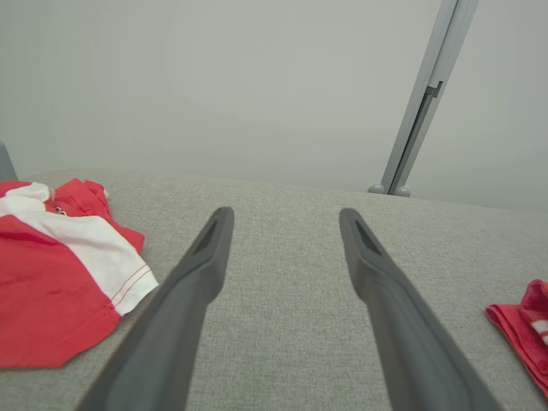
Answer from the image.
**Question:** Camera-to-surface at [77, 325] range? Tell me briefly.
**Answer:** 18.6 centimeters, roughly.

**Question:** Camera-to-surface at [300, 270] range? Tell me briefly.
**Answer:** 24.8 centimeters, roughly.

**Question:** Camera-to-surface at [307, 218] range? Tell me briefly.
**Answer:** 32.2 centimeters, roughly.

